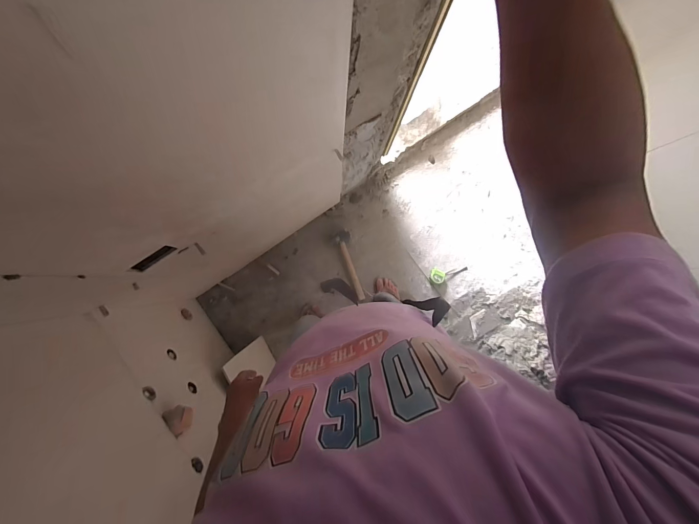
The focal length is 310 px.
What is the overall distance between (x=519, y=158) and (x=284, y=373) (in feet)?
1.028

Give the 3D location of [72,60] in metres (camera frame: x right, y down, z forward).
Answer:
(-0.340, -0.248, 0.380)

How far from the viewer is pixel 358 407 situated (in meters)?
0.239

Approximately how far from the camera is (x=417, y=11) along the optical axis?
21.86 inches

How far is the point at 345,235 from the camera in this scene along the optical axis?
1.344 m

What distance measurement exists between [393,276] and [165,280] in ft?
2.967

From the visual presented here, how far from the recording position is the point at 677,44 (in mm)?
1076

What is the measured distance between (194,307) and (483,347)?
47.68 inches

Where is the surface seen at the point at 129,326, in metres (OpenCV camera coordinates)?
(-0.576, 0.169, 0.807)

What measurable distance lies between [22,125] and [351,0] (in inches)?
16.71

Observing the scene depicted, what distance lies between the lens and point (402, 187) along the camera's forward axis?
4.761 ft

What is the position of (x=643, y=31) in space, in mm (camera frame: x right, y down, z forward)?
(1075, -843, 1129)

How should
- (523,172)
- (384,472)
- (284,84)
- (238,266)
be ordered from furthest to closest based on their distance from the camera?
(238,266), (284,84), (523,172), (384,472)

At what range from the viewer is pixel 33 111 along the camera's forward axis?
0.371 m

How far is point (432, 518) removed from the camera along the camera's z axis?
0.152 metres

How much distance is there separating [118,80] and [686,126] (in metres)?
1.892

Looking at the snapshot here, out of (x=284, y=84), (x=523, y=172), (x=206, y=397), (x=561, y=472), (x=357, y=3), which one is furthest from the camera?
(x=206, y=397)

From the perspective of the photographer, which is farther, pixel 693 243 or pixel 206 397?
pixel 693 243

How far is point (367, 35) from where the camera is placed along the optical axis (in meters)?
0.503

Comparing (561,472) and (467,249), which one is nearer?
(561,472)

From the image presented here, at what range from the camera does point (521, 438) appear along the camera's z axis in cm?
17.3

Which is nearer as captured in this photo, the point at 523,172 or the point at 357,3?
the point at 523,172

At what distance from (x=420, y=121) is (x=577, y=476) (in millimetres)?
1493
